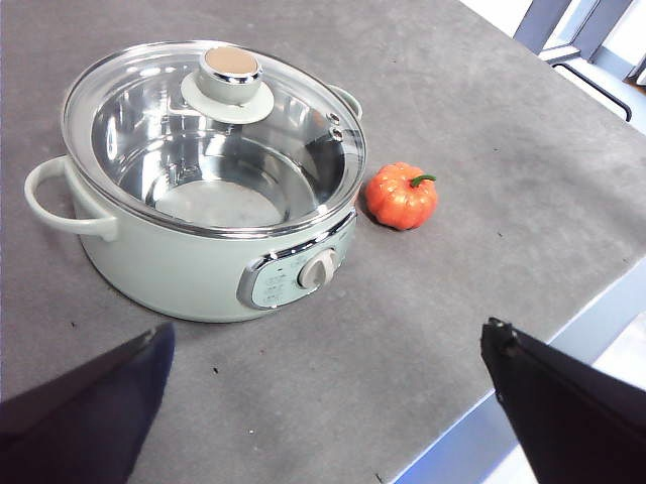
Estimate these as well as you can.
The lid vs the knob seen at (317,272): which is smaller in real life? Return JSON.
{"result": "knob"}
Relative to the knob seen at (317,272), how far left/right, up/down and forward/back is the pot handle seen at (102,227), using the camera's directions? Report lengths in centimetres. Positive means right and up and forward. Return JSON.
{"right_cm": -14.6, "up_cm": 3.5, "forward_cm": -5.7}
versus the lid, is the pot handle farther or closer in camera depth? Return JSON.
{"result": "closer"}
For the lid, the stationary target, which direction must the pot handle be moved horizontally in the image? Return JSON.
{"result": "right"}
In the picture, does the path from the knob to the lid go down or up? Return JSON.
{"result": "up"}
